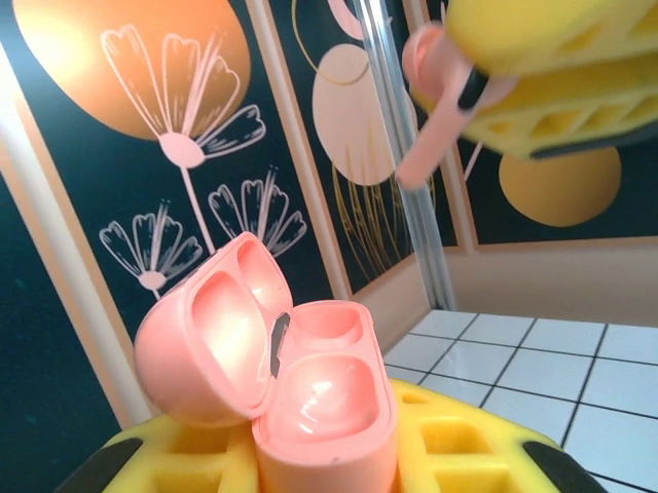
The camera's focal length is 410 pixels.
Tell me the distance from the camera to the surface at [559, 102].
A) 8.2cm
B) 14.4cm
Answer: A)
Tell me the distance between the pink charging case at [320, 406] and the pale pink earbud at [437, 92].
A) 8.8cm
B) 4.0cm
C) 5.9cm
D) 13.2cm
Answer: C)
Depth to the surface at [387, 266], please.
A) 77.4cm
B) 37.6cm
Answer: A)
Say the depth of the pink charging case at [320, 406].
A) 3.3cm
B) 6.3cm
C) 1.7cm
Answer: B)
